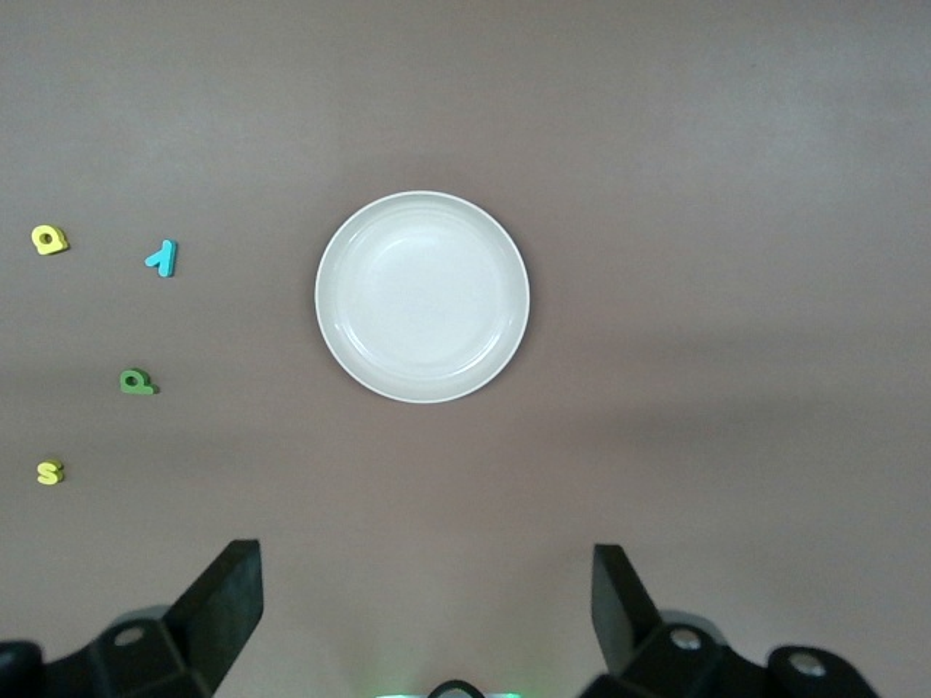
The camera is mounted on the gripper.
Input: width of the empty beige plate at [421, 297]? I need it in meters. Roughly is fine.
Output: It's about 0.20 meters across.
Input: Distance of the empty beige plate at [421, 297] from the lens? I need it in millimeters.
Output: Roughly 544 millimeters from the viewpoint.
